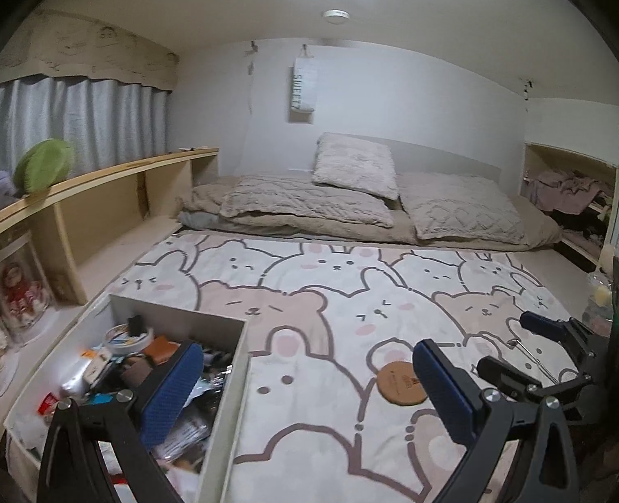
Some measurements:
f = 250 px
Camera-wise, the bear-print blanket near [333, 313] or pixel [345, 179], which is closer? Answer in a sentence.
=> That's the bear-print blanket near [333, 313].
Between the bear-print blanket near [333, 313] and pixel [367, 251], what's the distance? Report lengths in m. Tell me briefly.
=> Looks like 0.366 metres.
Measure how much further back pixel [429, 157] is relative to the folded beige quilt near [305, 203]. Report lengths in m. Answer in a sentence.
=> It's 0.291 metres farther away.
Which lies at the greater depth: the white open box near [224, 403] or the round brown cork coaster near [402, 384]? Tell me briefly.
=> The round brown cork coaster, I'd say.
